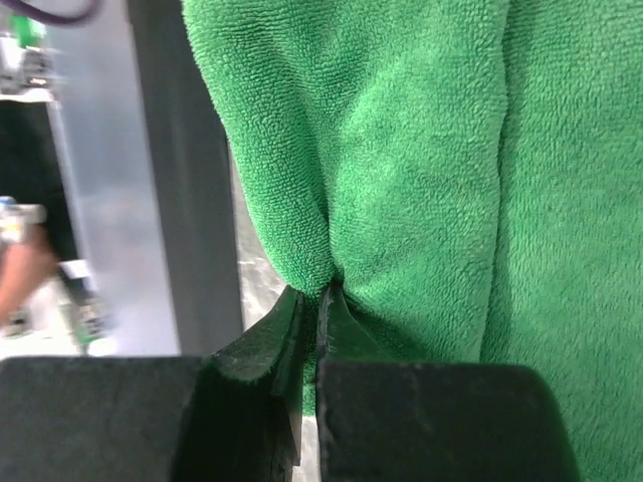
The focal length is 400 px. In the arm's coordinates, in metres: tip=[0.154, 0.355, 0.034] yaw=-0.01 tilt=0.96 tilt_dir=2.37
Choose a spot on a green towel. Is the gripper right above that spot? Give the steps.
Green towel: pixel (438, 153)
Spot straight below the gripper: (347, 276)
Offset right in the picture: about 0.051 m
Offset up in the picture: about 0.052 m
Picture right, in the arm's axes = (cos(yaw), sin(yaw)) = (cos(-0.01), sin(-0.01)) = (1.000, -0.010)
Picture up, in the arm's axes = (-sin(yaw), cos(yaw)) = (0.010, 1.000)
Move = offset right * picture right + offset up * picture up = 0.051 * (1.000, -0.010) + 0.052 * (0.010, 1.000) = (0.052, 0.051) m
Goal = tip + move = (0.154, 0.355) + (0.052, 0.051) = (0.206, 0.406) m
Length of the move = sqrt(0.052^2 + 0.051^2) = 0.073 m
Lined up (within 0.02 m)? 0.073 >= 0.02, so no
